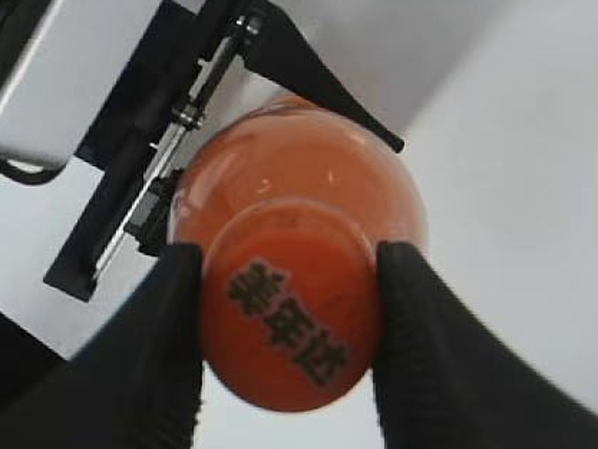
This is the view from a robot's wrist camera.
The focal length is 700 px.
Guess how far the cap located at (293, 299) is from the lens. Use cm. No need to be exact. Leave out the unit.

11

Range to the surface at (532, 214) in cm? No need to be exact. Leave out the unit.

34

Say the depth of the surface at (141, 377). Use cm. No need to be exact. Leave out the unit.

8

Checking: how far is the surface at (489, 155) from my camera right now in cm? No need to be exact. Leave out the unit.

34

